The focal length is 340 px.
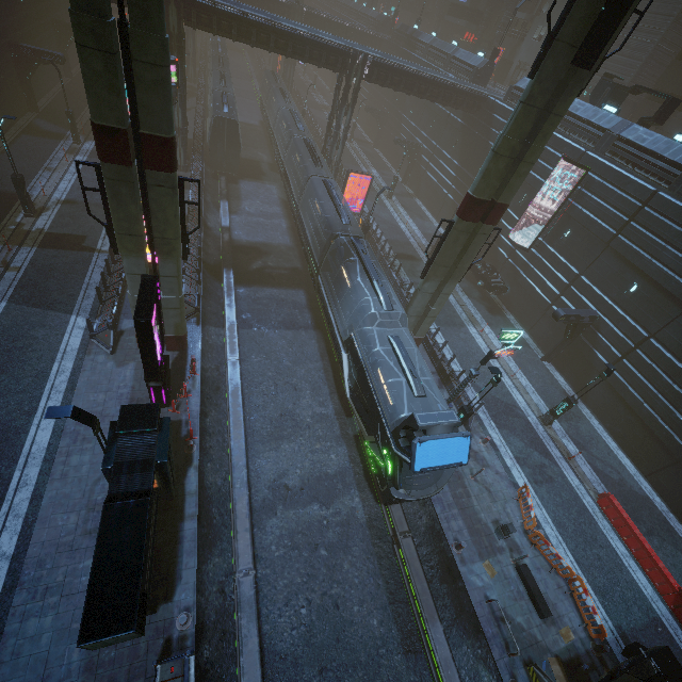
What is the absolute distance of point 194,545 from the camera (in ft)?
40.0

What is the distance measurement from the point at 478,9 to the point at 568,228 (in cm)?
4251

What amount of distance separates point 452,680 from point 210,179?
1495 inches

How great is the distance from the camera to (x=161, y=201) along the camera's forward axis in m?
12.0

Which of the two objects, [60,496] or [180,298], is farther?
[180,298]

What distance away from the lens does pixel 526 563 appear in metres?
15.0

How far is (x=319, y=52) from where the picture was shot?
26.4 m

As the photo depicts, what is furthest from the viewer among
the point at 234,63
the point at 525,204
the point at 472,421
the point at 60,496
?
the point at 234,63

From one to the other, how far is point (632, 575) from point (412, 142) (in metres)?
43.1

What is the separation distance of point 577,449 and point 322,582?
55.3ft

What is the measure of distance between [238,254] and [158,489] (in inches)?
736

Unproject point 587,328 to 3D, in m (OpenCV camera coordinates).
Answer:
(16.91, -0.84, 23.38)

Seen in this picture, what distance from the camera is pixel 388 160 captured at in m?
49.9

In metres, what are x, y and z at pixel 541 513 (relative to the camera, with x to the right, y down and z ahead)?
(9.97, 8.54, 16.92)

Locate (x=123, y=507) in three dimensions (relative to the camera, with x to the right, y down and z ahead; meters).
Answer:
(-5.87, 4.49, 9.19)

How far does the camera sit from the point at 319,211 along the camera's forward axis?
23031mm

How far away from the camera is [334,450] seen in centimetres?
1738

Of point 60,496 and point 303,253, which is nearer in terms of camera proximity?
point 60,496

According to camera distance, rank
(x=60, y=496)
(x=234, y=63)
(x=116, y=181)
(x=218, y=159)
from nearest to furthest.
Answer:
(x=116, y=181), (x=60, y=496), (x=218, y=159), (x=234, y=63)

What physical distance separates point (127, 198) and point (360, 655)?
59.1ft

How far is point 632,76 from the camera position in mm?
30438

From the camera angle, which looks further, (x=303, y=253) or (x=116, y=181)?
(x=303, y=253)

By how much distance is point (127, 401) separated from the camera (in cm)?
1507
